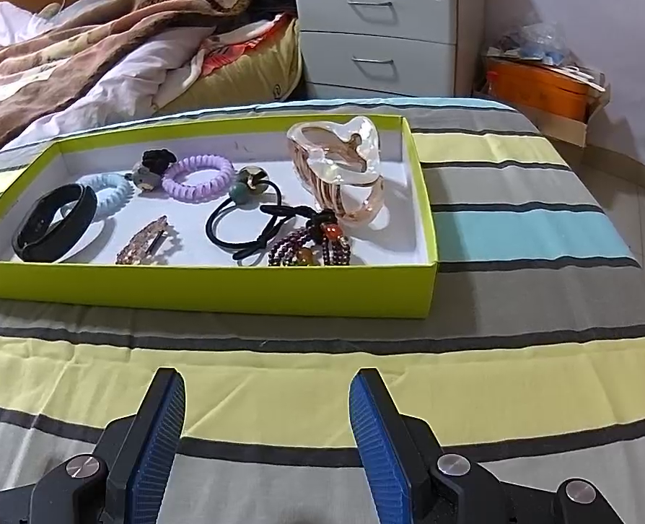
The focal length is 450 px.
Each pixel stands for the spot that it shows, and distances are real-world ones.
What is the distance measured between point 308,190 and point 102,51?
833 millimetres

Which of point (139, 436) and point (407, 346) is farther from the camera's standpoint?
point (407, 346)

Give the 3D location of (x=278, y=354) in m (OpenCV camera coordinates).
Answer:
(-0.018, 0.040, 0.189)

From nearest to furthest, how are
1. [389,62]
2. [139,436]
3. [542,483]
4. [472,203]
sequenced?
[139,436], [542,483], [472,203], [389,62]

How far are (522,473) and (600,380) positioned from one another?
61 millimetres

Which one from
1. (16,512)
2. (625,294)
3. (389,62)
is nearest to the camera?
(16,512)

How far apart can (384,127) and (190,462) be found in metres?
0.237

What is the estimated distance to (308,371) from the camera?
18.2cm

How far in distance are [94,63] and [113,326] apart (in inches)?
33.23

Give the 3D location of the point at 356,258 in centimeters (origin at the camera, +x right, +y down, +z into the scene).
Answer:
(1.7, -0.2, 23.0)

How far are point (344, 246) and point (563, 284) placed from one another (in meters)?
0.119

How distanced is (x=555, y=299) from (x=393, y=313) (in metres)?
0.087

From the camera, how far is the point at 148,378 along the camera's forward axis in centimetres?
18.0

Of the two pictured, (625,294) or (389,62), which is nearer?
(625,294)

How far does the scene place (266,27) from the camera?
0.988 metres

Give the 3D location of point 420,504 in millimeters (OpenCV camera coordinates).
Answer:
(19, 44, 72)

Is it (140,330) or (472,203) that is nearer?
(140,330)

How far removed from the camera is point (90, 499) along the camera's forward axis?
0.065 meters

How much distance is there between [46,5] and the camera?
1.567 metres

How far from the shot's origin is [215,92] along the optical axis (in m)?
0.868

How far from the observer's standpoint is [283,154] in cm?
30.9

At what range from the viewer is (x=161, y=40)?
0.787 m

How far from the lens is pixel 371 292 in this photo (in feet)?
0.621
